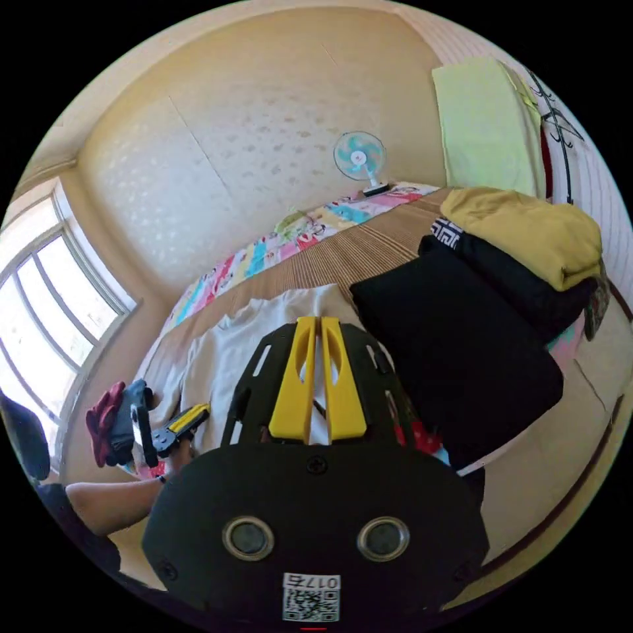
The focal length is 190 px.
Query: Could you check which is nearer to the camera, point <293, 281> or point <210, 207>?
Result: point <293, 281>
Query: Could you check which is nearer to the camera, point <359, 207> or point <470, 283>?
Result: point <470, 283>
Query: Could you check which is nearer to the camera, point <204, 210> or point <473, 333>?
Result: point <473, 333>
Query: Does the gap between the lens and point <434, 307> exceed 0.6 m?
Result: nope
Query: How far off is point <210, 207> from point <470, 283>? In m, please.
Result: 1.805
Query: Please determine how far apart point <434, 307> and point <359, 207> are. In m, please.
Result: 1.053
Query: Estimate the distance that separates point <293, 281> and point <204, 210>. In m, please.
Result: 1.332
